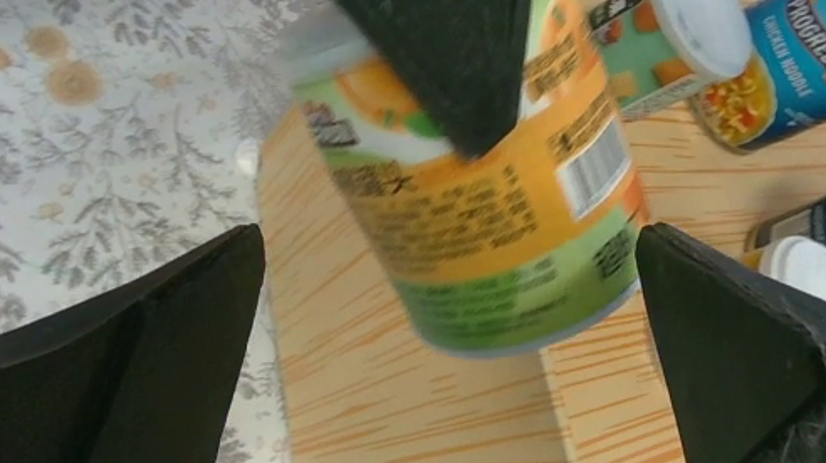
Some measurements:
Would a small pan to the right move the white cap at (805, 264) closer to the edge of the picture? -> No.
Of the two sideways gaps around the white cap at (805, 264), is the gap to the left border the larger one? -> Yes.
